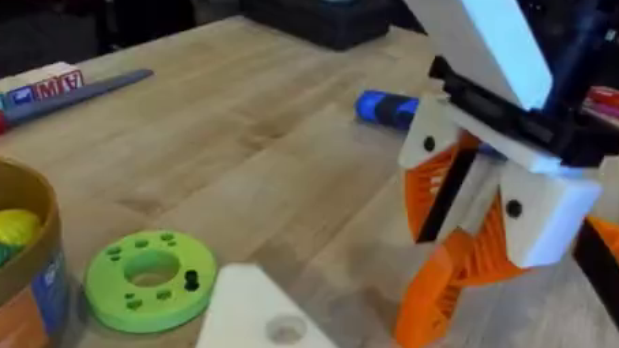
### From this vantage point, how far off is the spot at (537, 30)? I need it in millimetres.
239 mm

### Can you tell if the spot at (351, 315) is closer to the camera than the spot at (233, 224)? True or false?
true

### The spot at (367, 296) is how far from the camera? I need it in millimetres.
380 mm

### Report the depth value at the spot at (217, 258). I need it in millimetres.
404 mm

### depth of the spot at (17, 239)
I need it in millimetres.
262 mm

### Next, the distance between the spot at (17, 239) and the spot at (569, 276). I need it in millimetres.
410 mm

